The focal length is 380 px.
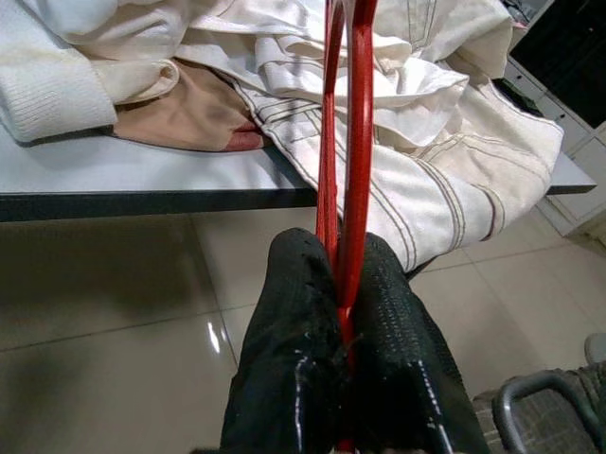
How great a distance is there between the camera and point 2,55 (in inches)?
5.98

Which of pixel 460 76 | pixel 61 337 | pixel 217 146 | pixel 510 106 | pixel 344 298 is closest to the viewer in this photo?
pixel 344 298

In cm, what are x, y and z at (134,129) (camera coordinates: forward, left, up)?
(18.8, 8.4, 4.8)

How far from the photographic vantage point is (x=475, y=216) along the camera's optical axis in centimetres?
24.8

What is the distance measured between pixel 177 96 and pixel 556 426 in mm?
773

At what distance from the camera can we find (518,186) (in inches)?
12.22

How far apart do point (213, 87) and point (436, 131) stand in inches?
6.76

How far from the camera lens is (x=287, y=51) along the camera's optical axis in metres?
0.24

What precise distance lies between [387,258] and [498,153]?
0.33 metres

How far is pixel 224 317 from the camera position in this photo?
94.4cm

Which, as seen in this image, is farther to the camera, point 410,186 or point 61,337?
point 61,337

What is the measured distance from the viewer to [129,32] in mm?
176

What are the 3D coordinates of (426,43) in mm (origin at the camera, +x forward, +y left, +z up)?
(371, -119, 179)

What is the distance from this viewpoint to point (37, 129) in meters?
0.15

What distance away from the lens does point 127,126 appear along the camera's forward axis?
187mm

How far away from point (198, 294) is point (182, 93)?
2.647 feet

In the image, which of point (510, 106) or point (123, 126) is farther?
point (510, 106)

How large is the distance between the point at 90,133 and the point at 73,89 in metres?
0.02

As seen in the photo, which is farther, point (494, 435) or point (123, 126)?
point (494, 435)

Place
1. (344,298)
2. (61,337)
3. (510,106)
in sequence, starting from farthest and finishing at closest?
(61,337) > (510,106) > (344,298)

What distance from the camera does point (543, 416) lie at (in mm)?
645

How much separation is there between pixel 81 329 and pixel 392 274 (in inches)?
36.41

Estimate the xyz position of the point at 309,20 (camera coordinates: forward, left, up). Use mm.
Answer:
(253, -3, 138)
